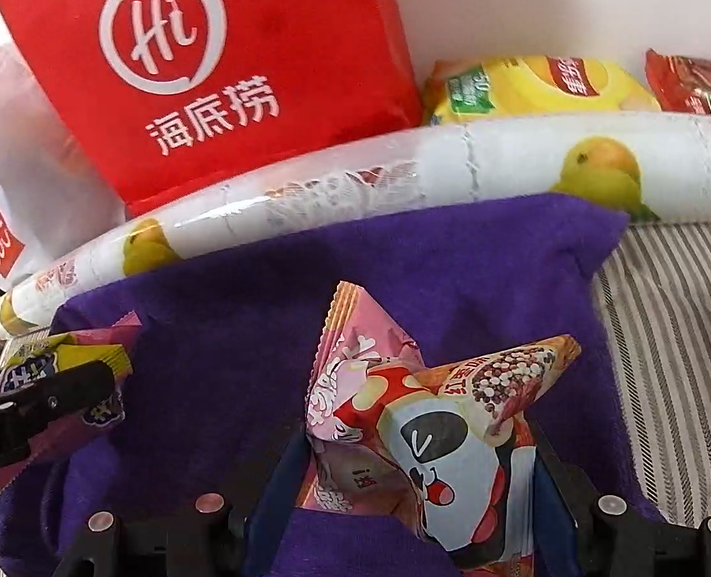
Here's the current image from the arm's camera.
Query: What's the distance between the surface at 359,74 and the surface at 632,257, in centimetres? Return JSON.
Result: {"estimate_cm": 17.2}
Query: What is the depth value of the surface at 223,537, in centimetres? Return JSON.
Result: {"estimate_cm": 6.4}
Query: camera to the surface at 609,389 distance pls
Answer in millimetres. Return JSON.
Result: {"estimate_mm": 101}
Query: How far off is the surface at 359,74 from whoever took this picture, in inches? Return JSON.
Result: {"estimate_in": 7.2}
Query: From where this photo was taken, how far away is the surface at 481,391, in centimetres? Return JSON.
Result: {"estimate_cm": 8.1}
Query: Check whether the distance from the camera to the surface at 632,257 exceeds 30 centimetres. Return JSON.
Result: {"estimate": false}
